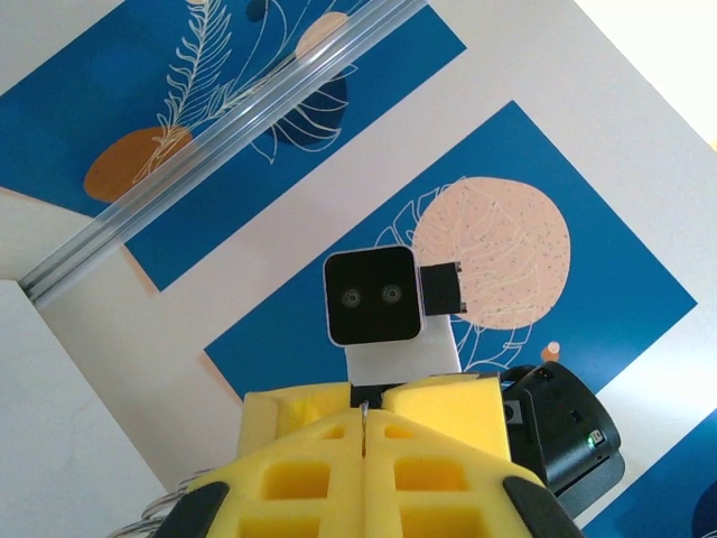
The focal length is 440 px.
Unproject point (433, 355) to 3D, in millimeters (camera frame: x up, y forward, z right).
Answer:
(-36, 181, 30)

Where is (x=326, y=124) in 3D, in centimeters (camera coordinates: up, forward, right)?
(22.7, 69.8, -5.2)

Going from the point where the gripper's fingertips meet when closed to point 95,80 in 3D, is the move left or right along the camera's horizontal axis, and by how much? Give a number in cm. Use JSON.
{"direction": "left", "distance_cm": 27.9}

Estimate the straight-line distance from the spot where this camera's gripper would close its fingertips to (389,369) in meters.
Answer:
0.089

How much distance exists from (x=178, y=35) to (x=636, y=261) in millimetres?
694

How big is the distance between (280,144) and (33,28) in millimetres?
355

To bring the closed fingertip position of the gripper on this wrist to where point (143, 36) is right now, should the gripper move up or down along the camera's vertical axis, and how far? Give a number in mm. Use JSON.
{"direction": "up", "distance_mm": 277}

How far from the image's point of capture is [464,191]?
2.237 feet

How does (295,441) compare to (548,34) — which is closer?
(295,441)

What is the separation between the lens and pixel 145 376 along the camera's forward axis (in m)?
0.658

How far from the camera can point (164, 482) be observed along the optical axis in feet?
2.096

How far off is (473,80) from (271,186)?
1.194 feet

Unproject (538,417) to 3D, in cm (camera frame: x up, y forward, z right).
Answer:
(-7.4, 21.7, 8.9)

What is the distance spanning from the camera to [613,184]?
0.678 meters

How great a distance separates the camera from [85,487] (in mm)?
469

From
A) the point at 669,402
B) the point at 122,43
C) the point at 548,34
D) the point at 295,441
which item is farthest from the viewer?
the point at 548,34

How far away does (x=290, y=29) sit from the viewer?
23.80 inches

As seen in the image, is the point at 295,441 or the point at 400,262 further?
the point at 400,262

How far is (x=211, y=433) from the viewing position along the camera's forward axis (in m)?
0.647

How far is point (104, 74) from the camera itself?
0.461 m

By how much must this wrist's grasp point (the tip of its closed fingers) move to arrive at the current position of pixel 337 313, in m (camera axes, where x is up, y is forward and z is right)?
(0.016, 0.093, -0.011)

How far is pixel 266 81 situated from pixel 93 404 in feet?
1.681

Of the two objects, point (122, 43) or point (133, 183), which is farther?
point (133, 183)

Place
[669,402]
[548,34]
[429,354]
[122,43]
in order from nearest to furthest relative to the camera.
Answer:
[429,354] → [122,43] → [669,402] → [548,34]

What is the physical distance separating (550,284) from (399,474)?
65.6 centimetres

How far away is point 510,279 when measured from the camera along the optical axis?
665mm

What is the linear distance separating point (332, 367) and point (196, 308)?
0.225 m
